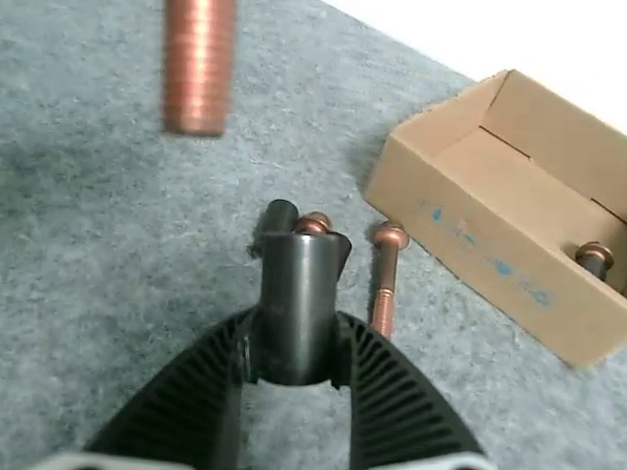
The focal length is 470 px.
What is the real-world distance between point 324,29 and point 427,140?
0.184m

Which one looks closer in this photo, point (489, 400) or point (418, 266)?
point (489, 400)

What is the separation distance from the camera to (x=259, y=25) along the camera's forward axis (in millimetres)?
398

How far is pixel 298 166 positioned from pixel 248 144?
1.34 inches

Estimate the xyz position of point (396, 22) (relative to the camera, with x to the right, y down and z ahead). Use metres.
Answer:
(0.077, -0.198, 0.441)

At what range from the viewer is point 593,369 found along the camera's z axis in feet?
0.778

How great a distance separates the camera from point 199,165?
0.894ft

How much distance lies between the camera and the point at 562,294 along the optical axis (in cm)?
21.9

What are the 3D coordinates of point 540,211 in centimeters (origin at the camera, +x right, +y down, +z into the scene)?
(15.1, -1.5, 31.4)

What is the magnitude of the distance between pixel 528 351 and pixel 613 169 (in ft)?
0.533

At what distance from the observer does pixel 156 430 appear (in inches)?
3.21

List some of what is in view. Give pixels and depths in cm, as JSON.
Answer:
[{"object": "black sleeve", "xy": [297, 295], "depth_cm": 11.6}]

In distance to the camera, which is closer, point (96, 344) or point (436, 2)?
point (96, 344)

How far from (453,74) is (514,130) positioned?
0.100m

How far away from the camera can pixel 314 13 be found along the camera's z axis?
0.437 m

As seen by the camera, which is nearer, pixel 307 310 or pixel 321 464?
pixel 307 310

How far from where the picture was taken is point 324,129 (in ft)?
1.055

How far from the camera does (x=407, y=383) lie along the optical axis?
97 mm
